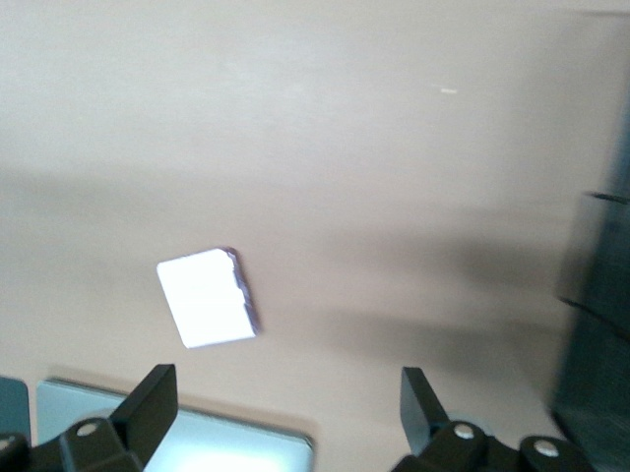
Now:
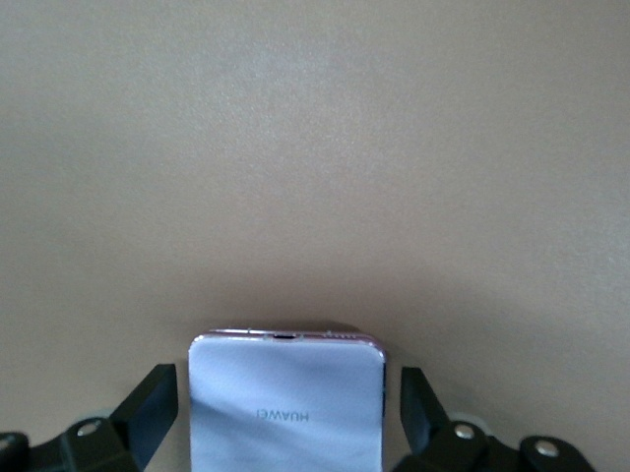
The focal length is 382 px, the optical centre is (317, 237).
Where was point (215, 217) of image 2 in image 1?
[156, 217]
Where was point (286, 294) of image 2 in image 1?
[194, 241]
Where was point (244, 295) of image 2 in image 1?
[178, 247]
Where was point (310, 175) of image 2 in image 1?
[186, 188]
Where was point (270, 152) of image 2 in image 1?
[167, 184]
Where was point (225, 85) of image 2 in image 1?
[141, 161]
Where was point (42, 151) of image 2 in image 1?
[83, 210]
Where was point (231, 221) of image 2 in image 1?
[163, 217]
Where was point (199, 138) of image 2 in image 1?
[139, 186]
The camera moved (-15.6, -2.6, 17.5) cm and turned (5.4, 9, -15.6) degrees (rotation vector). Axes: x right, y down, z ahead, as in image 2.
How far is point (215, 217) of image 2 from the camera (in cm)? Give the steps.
Match in image 1: (156, 217)
Lens distortion: small
With the camera's turn undone = (156, 217) rotated by (-5.4, -9, 15.6) degrees = (89, 198)
Disparity in x = 89 - 215 = -126 px
Pixels from centre = 89 - 317 = -228 px
Depth = (focal length * move right - pixels from centre * move ahead) / disparity = (382 * (-15.6) - (-228) * 17.5) / (-126) = (-5959.2 - (-3990)) / (-126) = -1969.2 / (-126) = 15.6 cm
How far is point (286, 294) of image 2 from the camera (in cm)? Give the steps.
Match in image 1: (194, 241)
Lens distortion: small
With the camera's turn undone = (194, 241) rotated by (-5.4, -9, 15.6) degrees = (123, 234)
Disparity in x = 123 - 286 = -163 px
Pixels from centre = 123 - 317 = -194 px
Depth = (focal length * move right - pixels from centre * move ahead) / disparity = (382 * (-15.6) - (-194) * 17.5) / (-163) = (-5959.2 - (-3395)) / (-163) = -2564.2 / (-163) = 15.7 cm
